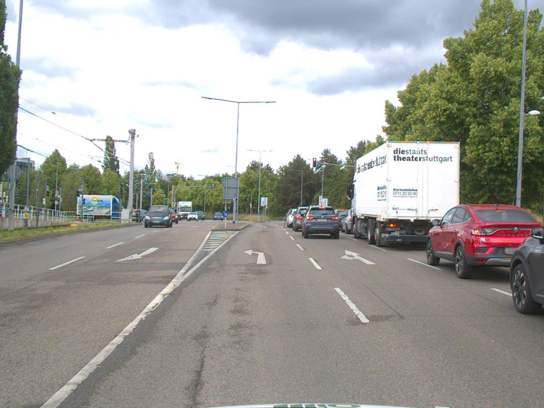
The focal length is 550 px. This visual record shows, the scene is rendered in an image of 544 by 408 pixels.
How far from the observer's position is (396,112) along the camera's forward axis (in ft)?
151

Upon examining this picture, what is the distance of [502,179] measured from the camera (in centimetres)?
2667

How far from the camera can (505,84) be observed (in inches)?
1138

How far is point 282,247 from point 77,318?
13621 mm

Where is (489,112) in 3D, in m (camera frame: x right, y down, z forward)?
(11.75, -4.71, 29.34)

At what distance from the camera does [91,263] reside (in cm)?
1403

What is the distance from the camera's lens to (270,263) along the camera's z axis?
14.3 m

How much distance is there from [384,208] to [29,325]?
574 inches

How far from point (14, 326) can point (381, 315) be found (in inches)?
186

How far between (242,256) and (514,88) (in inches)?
700

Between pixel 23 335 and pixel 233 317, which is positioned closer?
pixel 23 335

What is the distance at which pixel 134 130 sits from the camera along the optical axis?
49399mm

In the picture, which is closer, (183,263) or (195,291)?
(195,291)

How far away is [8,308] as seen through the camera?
7958 millimetres

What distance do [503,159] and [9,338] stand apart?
2473 centimetres

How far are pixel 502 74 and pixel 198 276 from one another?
838 inches

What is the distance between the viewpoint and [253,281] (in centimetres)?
1099

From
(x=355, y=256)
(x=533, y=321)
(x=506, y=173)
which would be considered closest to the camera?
(x=533, y=321)

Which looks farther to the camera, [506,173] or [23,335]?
[506,173]

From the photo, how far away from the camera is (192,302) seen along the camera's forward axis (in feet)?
27.9

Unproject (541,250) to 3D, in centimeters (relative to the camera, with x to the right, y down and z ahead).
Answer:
(362, 59, 727)

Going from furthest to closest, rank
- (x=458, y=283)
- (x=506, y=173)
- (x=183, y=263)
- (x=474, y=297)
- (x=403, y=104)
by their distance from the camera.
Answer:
1. (x=403, y=104)
2. (x=506, y=173)
3. (x=183, y=263)
4. (x=458, y=283)
5. (x=474, y=297)

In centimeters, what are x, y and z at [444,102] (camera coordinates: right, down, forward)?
(871, -489, 2741)
